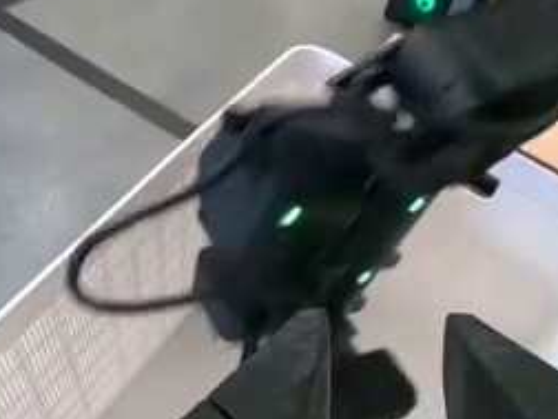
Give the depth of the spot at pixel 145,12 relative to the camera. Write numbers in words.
Ninety inches.

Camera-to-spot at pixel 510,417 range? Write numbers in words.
Three inches.

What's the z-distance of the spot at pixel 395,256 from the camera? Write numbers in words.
Sixteen inches.

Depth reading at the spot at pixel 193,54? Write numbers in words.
Eighty-six inches.

